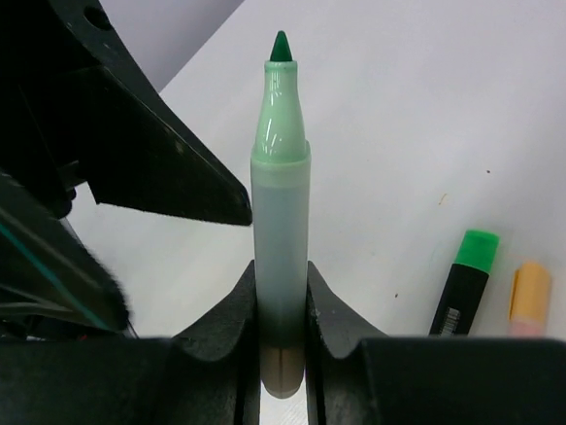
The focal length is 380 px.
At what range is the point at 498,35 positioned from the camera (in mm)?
397

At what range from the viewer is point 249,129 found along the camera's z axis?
0.506 m

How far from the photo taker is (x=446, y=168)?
1.149 feet

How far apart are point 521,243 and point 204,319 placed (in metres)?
0.286

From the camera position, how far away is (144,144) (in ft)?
0.375

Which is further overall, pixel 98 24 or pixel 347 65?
pixel 347 65

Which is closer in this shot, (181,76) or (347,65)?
(347,65)

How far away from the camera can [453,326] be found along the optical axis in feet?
0.896

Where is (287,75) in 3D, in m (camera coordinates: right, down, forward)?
(0.001, -0.029, 0.080)

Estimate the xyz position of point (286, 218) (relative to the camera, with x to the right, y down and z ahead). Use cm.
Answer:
(0.1, 0.1, 8.7)

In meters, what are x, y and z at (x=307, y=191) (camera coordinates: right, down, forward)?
(0.006, -0.005, 0.088)

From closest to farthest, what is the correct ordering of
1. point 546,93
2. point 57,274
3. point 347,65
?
point 57,274
point 546,93
point 347,65

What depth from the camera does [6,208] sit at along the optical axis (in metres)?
0.075

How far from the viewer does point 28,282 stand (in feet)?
0.269

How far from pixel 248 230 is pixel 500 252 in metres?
0.246

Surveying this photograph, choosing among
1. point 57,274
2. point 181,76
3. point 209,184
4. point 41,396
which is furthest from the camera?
point 181,76

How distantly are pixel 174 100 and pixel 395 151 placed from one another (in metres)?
0.399

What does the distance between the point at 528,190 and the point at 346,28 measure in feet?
1.094

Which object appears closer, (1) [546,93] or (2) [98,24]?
(2) [98,24]

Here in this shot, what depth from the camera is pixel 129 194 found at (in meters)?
0.129

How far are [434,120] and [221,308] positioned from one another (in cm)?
35.2

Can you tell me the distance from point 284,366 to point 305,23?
1.851ft

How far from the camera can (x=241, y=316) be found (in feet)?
0.300
